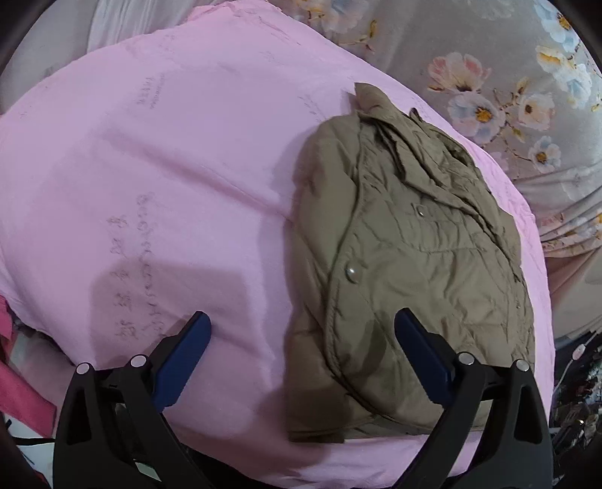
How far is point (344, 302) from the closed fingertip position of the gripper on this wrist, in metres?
0.026

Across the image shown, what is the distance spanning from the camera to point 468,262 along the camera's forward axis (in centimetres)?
20.7

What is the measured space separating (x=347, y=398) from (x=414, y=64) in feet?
2.793

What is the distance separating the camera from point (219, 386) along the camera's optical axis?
0.102 metres

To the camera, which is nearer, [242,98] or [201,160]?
[201,160]

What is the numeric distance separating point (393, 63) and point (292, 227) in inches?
29.63

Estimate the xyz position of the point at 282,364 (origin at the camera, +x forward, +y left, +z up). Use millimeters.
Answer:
(123, 11, -70)

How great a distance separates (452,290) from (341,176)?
14.8 cm

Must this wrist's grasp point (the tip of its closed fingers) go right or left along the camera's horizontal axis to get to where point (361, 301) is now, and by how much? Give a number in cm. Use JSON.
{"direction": "right", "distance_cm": 3.8}

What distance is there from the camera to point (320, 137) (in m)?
0.210

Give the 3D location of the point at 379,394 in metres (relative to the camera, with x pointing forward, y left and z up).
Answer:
(0.110, -0.046, -0.088)

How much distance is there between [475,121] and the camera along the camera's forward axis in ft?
1.842

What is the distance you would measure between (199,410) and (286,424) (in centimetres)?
5.0

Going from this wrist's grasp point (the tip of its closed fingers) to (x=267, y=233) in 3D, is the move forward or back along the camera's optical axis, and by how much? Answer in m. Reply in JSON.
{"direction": "forward", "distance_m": 0.031}

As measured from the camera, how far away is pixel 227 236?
0.148 metres

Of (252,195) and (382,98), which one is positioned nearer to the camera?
(252,195)

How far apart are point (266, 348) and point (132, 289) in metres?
0.086

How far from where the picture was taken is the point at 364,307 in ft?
0.449

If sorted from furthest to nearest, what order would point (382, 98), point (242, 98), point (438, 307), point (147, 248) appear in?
point (382, 98) > point (242, 98) > point (438, 307) > point (147, 248)

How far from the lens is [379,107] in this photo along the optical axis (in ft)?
0.863

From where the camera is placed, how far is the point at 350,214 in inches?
6.69

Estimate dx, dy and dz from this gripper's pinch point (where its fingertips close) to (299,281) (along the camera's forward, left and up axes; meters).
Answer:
(0.015, 0.001, 0.012)

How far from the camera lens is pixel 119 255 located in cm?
10.9

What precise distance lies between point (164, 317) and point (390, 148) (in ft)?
0.890

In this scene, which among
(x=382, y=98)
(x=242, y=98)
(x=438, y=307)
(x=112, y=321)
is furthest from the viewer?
(x=382, y=98)

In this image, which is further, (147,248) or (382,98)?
(382,98)

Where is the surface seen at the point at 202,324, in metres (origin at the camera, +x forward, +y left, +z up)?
(0.104, 0.049, -0.040)
